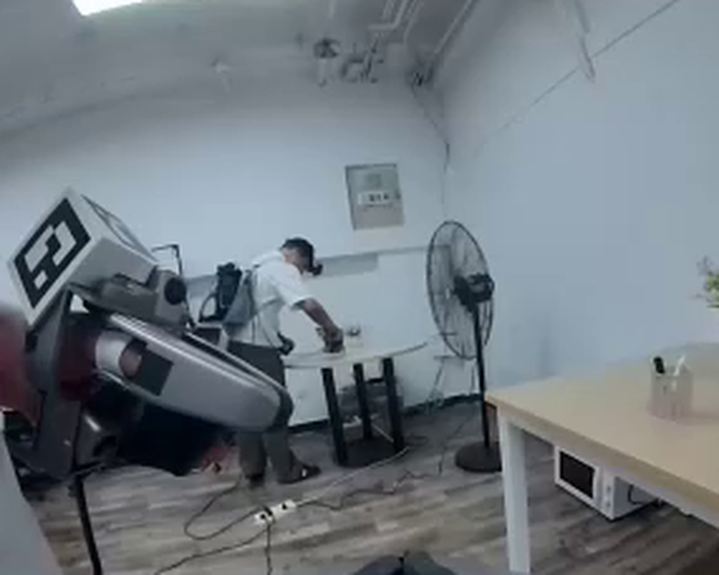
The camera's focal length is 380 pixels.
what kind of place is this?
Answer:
It's an indoor room with white walls and a grey wood-look floor.
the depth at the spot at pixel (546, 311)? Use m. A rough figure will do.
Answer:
2.3m
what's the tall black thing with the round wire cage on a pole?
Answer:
It's a pedestal fan.
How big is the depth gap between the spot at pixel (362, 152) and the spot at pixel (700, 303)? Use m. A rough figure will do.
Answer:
2.2m
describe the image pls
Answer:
A person in a white top and dark cap leans over a round table in a white-walled room, with a gripper device bearing a black-and-white marker cube in the left foreground and a desk on the right.
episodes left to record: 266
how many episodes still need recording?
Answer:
266 episodes
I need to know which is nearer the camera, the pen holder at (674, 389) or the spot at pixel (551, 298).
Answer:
the pen holder at (674, 389)
